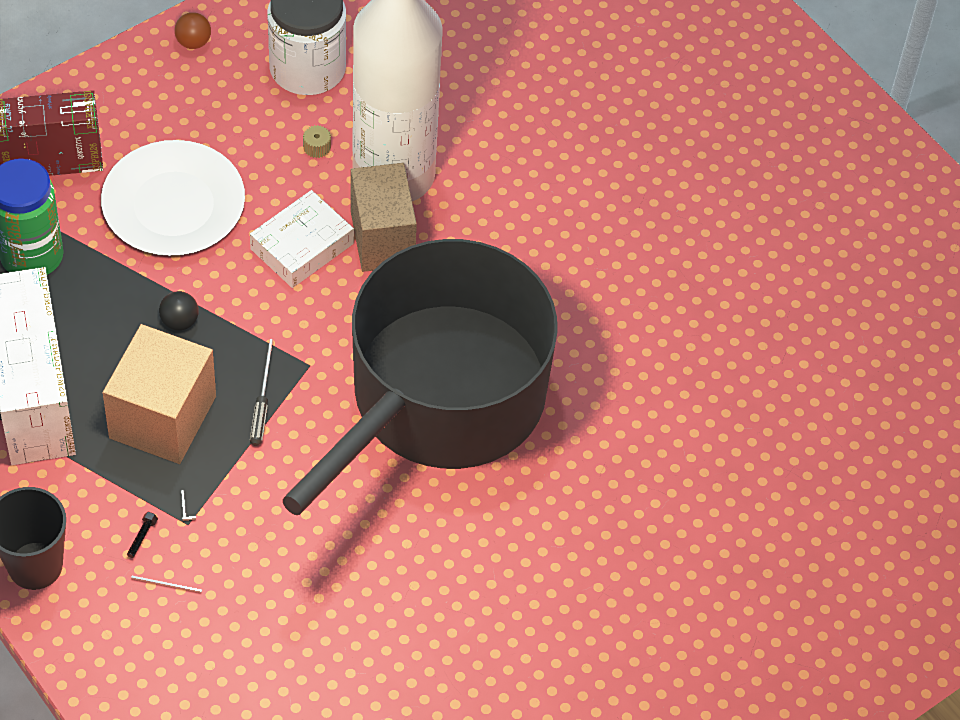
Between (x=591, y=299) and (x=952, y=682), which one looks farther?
(x=591, y=299)

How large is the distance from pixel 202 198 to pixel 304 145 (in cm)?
12.5

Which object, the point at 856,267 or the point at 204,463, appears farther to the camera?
the point at 856,267

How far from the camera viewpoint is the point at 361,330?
8.475ft

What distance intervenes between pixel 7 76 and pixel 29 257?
1.228 metres

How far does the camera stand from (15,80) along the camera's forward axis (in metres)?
3.786

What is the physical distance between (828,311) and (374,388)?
0.504 meters

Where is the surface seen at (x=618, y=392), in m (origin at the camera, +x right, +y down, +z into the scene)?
(0.140, 0.033, 2.622)

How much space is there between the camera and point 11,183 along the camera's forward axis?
8.429ft

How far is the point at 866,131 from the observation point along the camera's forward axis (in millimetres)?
2818

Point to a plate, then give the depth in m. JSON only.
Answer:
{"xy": [173, 197], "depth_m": 2.724}

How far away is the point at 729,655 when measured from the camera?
8.094ft

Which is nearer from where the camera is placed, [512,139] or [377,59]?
[377,59]

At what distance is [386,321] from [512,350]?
131mm

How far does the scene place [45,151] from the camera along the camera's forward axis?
2.699 metres

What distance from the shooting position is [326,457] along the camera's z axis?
2411 millimetres

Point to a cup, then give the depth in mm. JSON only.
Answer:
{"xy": [32, 536], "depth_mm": 2486}

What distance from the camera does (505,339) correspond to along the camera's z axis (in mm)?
2646

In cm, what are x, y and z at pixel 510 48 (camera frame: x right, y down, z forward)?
(3.4, -34.3, 285.9)
